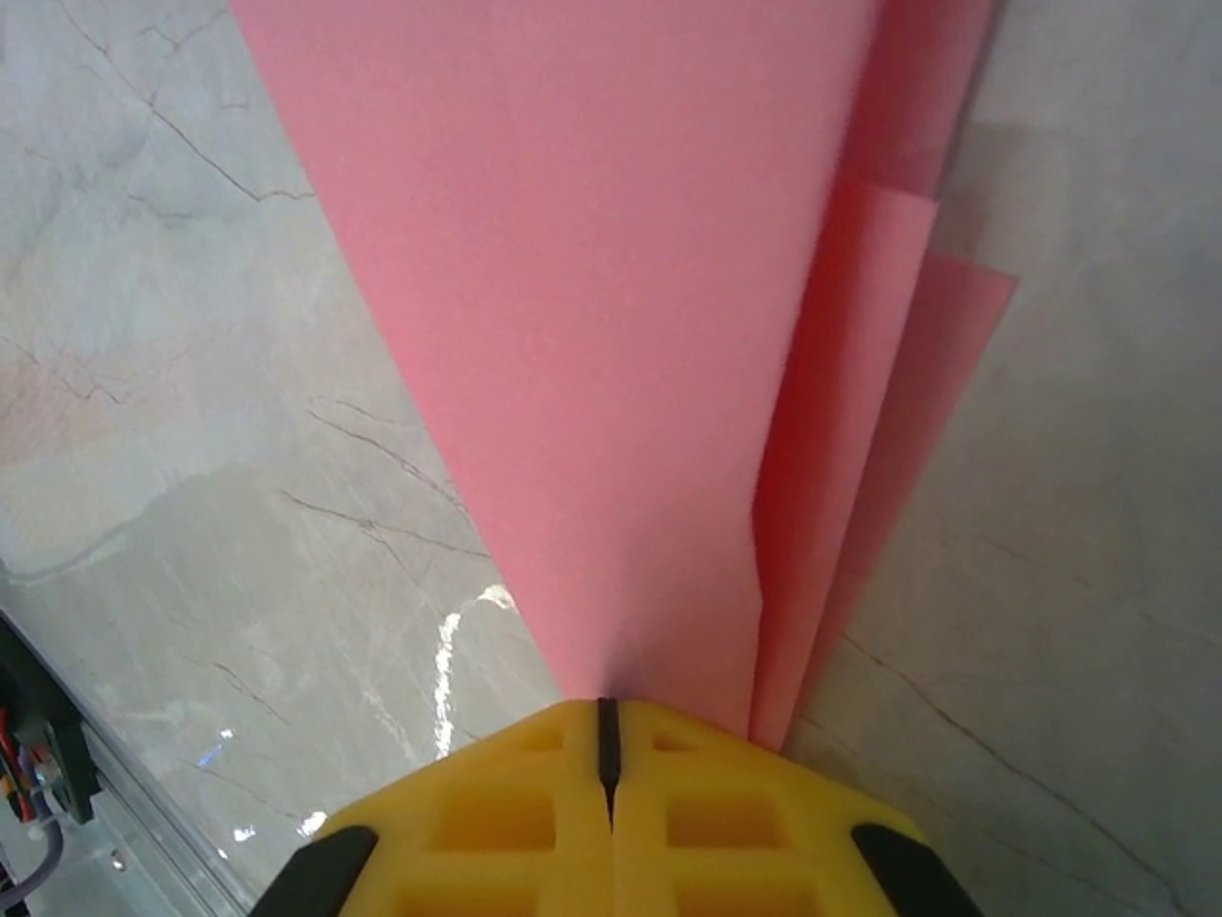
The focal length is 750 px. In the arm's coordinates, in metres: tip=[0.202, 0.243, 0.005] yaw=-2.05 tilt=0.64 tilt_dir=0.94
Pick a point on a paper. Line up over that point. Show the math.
Paper: pixel (611, 325)
Spot straight below the gripper: (622, 735)
Error right in the picture: about 0.001 m
Error up in the picture: about 0.052 m
Picture right, in the arm's axes = (cos(yaw), sin(yaw)) = (cos(-2.05), sin(-2.05)) = (-0.461, -0.887)
Picture up, in the arm's axes = (-sin(yaw), cos(yaw)) = (0.887, -0.461)
Move = error right * picture right + error up * picture up = 0.001 * (-0.461, -0.887) + 0.052 * (0.887, -0.461) = (0.046, -0.025) m
New position = tip + move = (0.202, 0.243) + (0.046, -0.025) = (0.248, 0.218) m
Distance to move = sqrt(0.046^2 + (-0.025)^2) = 0.052 m
Lined up to begin with (within 0.02 m)? 0.052 >= 0.02, so no
